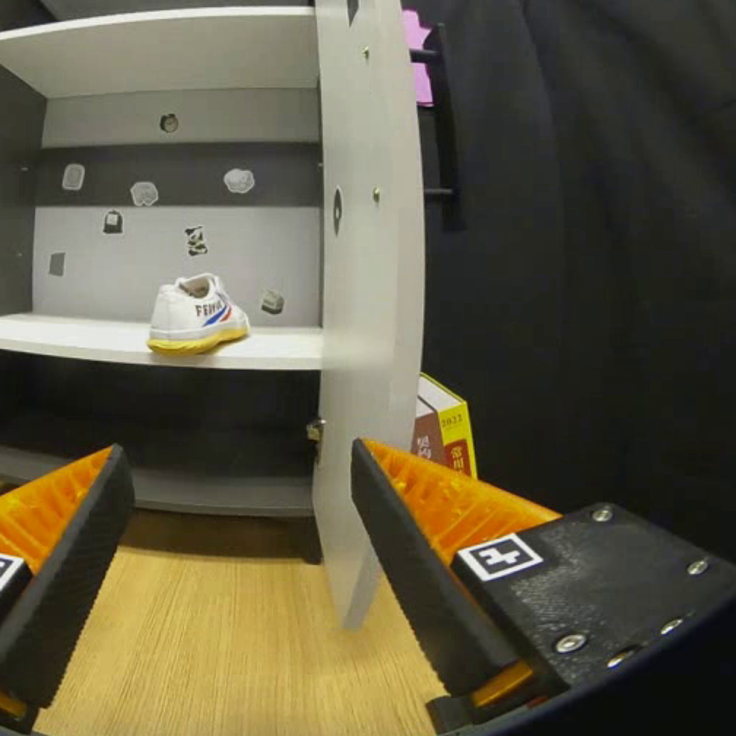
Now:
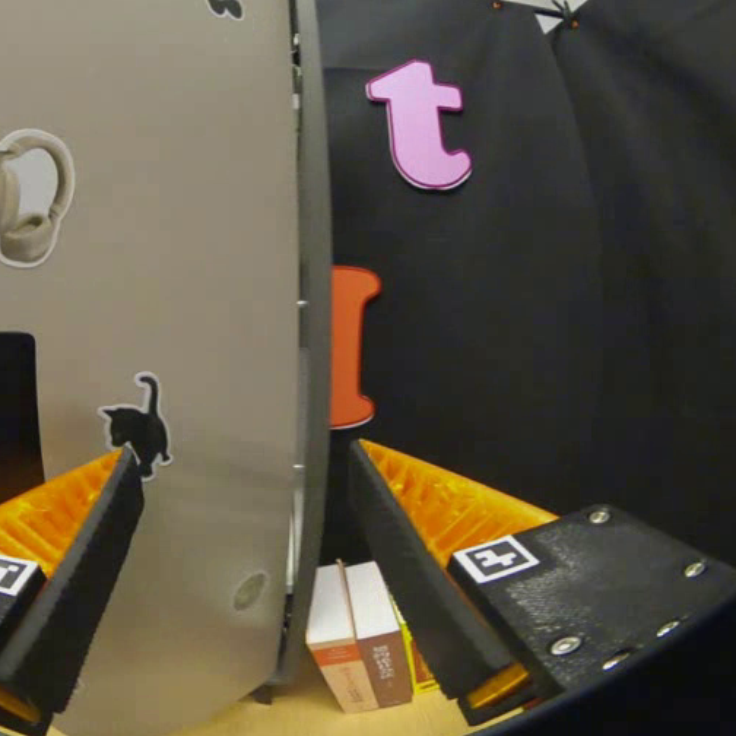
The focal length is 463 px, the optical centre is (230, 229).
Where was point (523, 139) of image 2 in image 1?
[496, 80]
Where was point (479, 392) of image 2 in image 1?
[467, 272]
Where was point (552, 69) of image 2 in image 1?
[521, 24]
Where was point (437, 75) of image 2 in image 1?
[423, 22]
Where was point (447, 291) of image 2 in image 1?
[436, 188]
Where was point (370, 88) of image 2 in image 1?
hidden
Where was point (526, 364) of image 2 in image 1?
[504, 252]
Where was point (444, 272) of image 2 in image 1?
[433, 173]
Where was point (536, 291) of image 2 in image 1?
[508, 193]
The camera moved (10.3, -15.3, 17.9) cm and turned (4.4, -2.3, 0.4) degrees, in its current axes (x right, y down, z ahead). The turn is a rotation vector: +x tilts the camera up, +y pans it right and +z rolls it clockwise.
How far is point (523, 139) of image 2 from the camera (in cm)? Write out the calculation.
Same point in image 1: (496, 80)
Lens distortion: too large to triangulate
Depth ≈ 77.2 cm
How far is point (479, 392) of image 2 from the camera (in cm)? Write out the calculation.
Same point in image 1: (467, 272)
Lens distortion: too large to triangulate
Depth ≈ 67.6 cm
